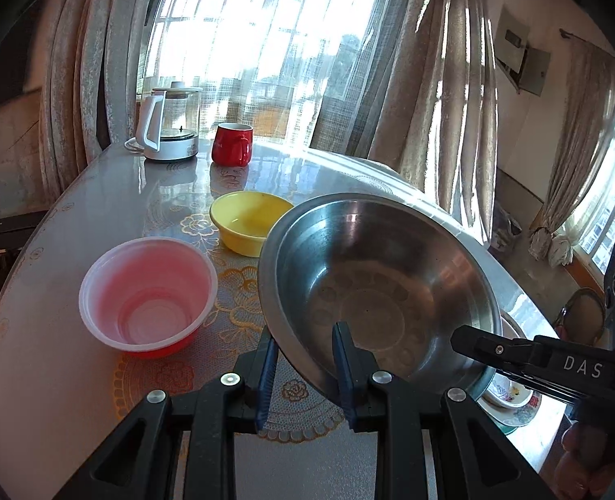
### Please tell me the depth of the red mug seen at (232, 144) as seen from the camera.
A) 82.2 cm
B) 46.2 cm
B) 46.2 cm

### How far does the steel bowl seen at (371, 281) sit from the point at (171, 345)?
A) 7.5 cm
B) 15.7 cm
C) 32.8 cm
B) 15.7 cm

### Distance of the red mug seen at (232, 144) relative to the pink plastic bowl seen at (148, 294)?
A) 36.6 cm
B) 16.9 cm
A) 36.6 cm

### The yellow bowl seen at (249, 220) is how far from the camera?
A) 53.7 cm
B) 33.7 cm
B) 33.7 cm

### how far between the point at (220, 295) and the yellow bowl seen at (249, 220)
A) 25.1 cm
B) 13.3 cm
B) 13.3 cm

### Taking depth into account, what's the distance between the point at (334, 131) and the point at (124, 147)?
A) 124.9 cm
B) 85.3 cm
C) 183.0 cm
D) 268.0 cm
B) 85.3 cm

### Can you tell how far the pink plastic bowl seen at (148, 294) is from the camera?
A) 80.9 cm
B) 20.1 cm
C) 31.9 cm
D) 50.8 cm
B) 20.1 cm

